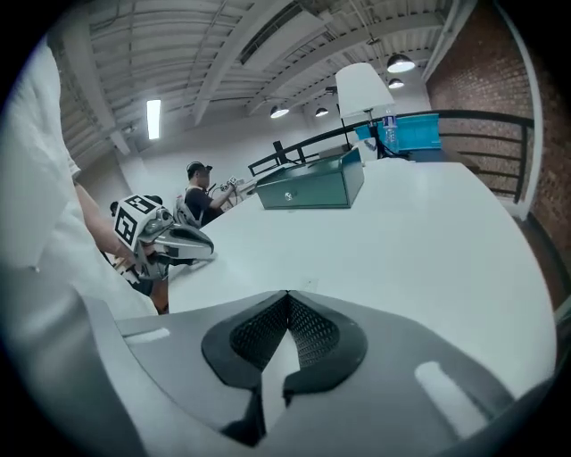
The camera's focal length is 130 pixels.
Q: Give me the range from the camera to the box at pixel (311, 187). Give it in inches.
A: Roughly 10.4 inches.
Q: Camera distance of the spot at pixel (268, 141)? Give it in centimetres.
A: Depth: 384.1 centimetres.
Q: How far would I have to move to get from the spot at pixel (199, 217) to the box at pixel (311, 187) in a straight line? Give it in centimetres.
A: It's about 156.7 centimetres.
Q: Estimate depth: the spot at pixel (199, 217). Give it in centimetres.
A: 141.3 centimetres.
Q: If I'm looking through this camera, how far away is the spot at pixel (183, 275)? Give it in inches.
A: Roughly 10.5 inches.
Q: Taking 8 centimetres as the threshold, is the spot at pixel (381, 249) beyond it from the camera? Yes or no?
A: Yes
